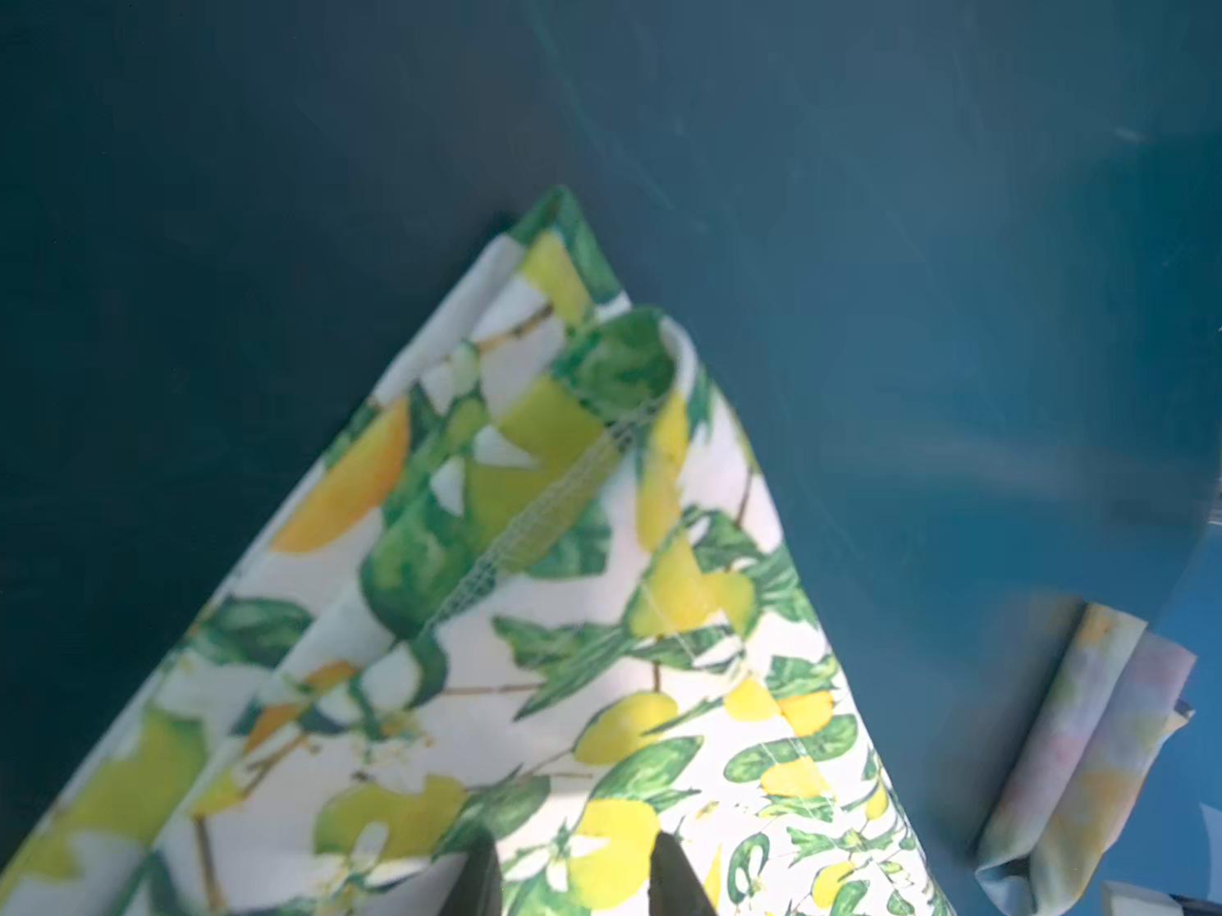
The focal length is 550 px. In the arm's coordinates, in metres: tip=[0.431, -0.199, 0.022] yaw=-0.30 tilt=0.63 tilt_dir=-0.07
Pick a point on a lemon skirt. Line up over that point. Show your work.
Lemon skirt: at (563, 640)
Spot straight below the gripper: (578, 823)
Gap right in the image ≈ -0.006 m
Gap up in the image ≈ 0.040 m
Image right, in the arm's axes = (cos(yaw), sin(yaw)) = (cos(-0.30), sin(-0.30)) = (0.955, -0.296)
Image up, in the arm's axes = (-sin(yaw), cos(yaw)) = (0.296, 0.955)
Move = gap right * image right + gap up * image up = -0.006 * (0.955, -0.296) + 0.040 * (0.296, 0.955) = (0.006, 0.040) m
Target = tip + move = (0.431, -0.199) + (0.006, 0.040) = (0.437, -0.159) m
Distance to move = sqrt(0.006^2 + 0.040^2) = 0.040 m
Lined up to begin with (within 0.02 m)? 0.040 >= 0.02, so no
